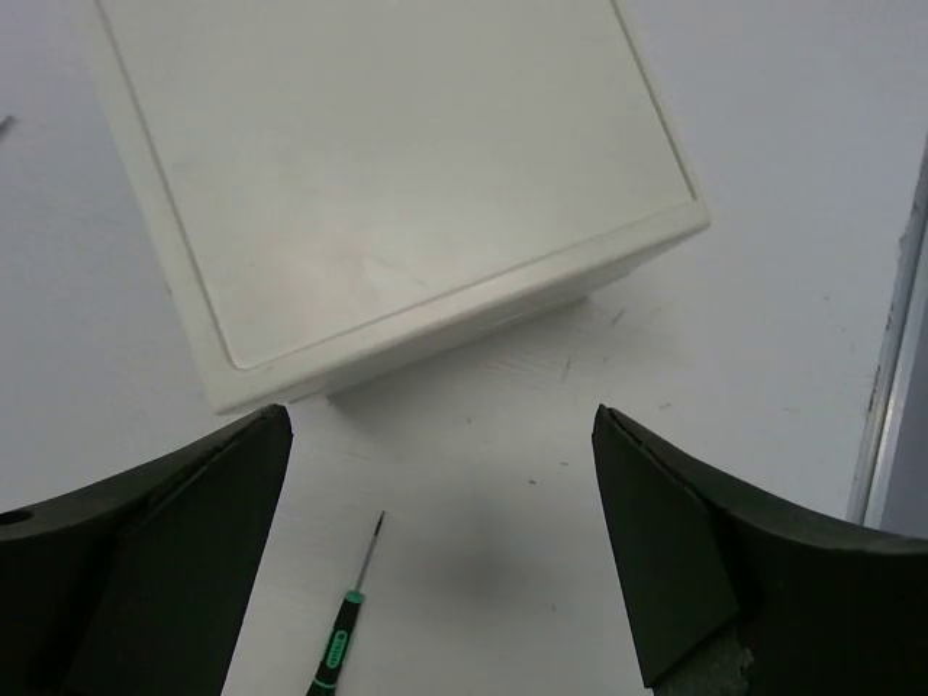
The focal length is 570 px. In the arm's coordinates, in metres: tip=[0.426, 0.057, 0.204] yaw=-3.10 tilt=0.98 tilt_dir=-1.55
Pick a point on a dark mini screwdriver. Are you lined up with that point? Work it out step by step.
Dark mini screwdriver: at (342, 641)
Spot straight below the gripper: (444, 414)
Offset right in the image ≈ -0.057 m
Offset up in the image ≈ -0.130 m
Image right, in the arm's axes = (cos(yaw), sin(yaw)) = (cos(-3.10), sin(-3.10)) = (-0.999, -0.042)
Image up, in the arm's axes = (-sin(yaw), cos(yaw)) = (0.042, -0.999)
Move = offset right × image right + offset up × image up = -0.057 × (-0.999, -0.042) + (-0.130) × (0.042, -0.999) = (0.051, 0.132) m
Goal = tip + move = (0.426, 0.057) + (0.051, 0.132) = (0.477, 0.189) m
Distance to move = √(0.051² + 0.132²) = 0.142 m
Lined up (within 0.02 m)? 0.142 ≥ 0.02, so no
